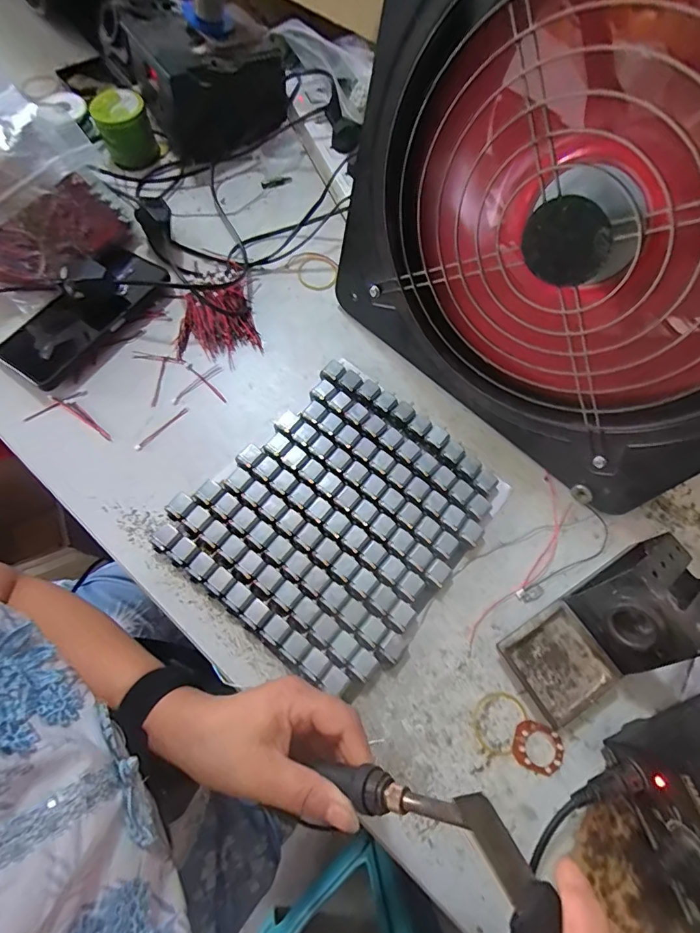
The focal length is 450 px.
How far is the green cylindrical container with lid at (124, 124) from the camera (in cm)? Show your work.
Opposite edges: (109, 88), (142, 170)
True span: about 10.4 cm
Span in the image = sqrt((142 - 109)^2 + (170 - 88)^2) = 88 px
Distance = focal length * true span / span in the image = 450 * 10.4 / 88 = 53.2 cm
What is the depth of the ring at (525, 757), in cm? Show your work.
Opposite edges: (537, 721), (537, 775)
True span: about 4.1 cm
Span in the image = 775 - 721 = 54 px
Distance = focal length * true span / span in the image = 450 * 4.1 / 54 = 34.2 cm
